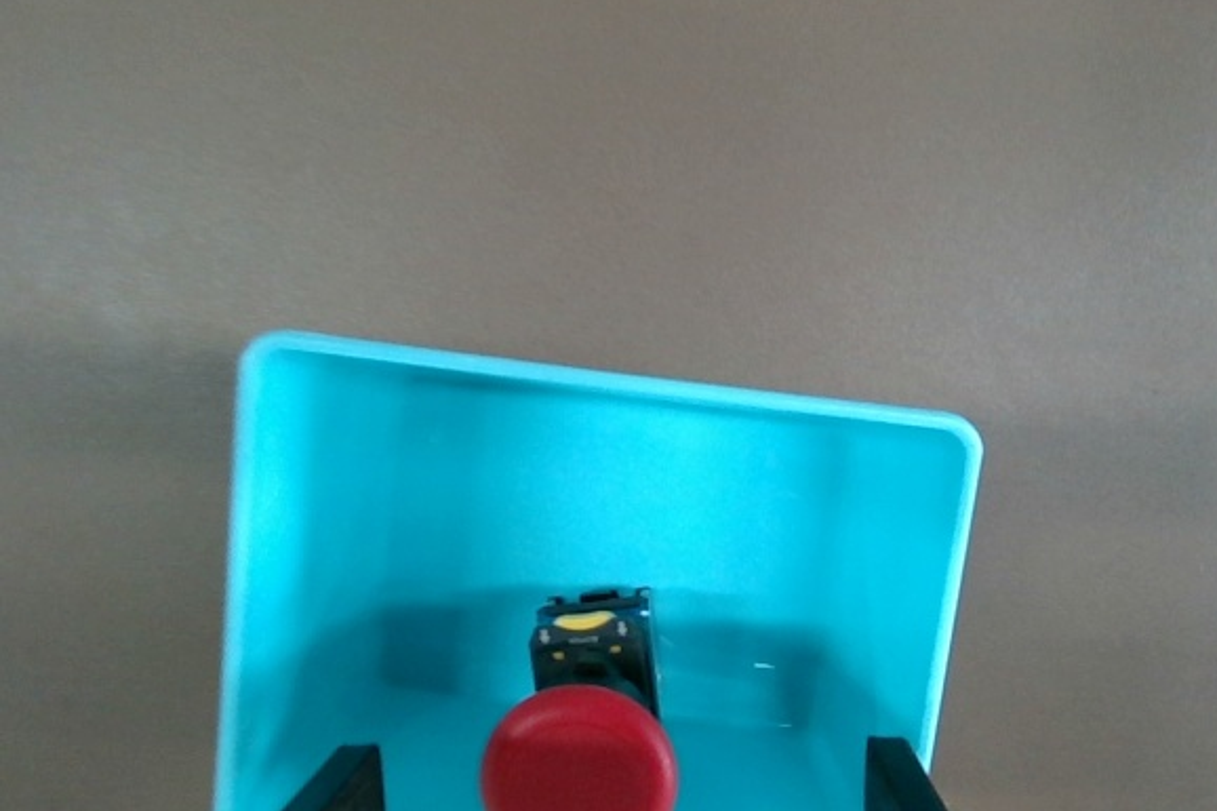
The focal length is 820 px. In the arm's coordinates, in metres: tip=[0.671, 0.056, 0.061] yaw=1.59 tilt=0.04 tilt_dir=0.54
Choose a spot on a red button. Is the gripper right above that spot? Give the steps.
Red button: pixel (577, 763)
Where the gripper would land: (629, 760)
Offset right in the picture ≈ -0.009 m
Offset up in the picture ≈ 0.005 m
Picture right, in the arm's axes = (cos(yaw), sin(yaw)) = (cos(1.59), sin(1.59)) = (-0.019, 1.000)
Picture up, in the arm's axes = (-sin(yaw), cos(yaw)) = (-1.000, -0.019)
Move = offset right * picture right + offset up * picture up = -0.009 * (-0.019, 1.000) + 0.005 * (-1.000, -0.019) = (-0.005, -0.009) m
Target = tip + move = (0.671, 0.056) + (-0.005, -0.009) = (0.666, 0.047) m
Distance to move = sqrt((-0.005)^2 + (-0.009)^2) = 0.010 m
Lined up (within 0.02 m)? 0.010 < 0.02, so yes
